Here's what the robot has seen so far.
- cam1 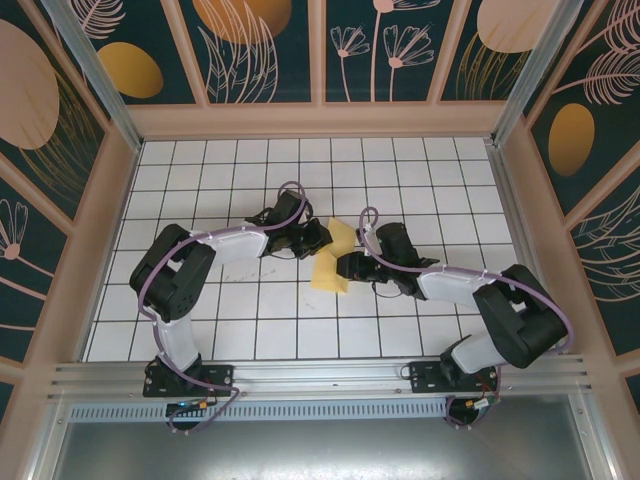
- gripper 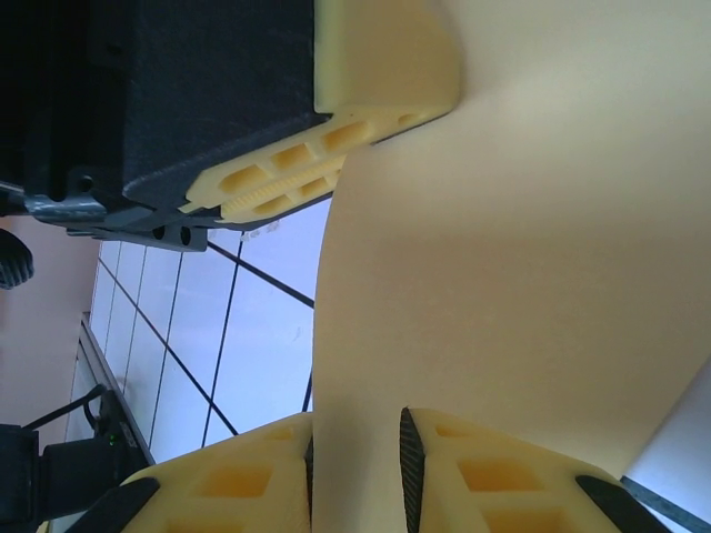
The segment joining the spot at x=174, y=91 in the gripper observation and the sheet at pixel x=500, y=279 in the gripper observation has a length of 4 inches.
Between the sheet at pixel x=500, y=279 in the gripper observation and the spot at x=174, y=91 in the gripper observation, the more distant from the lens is the sheet at pixel x=500, y=279 in the gripper observation.
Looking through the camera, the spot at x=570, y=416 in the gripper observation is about 5 inches away.
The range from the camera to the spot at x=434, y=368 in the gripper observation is 6 inches.
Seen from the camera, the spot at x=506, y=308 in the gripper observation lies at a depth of 5 inches.
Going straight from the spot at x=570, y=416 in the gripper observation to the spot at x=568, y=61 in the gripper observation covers 4 inches.
